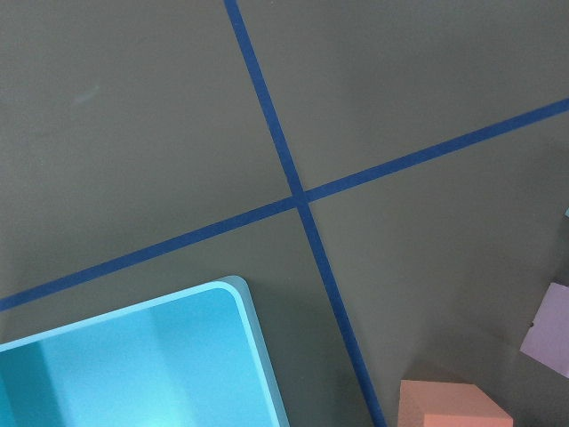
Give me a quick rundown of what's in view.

A grey surface is crossed by two dark blue lines that meet near the middle. A turquoise bin sits at the lower left, with an orange-pink block at the bottom right. A light purple piece and a sliver of something blue are cut off at the right edge.

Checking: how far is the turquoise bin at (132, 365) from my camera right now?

About 346 millimeters

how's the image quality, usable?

Usable, fairly clear with slightly dim lighting

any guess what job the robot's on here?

Possibly sorting blocks into a bin

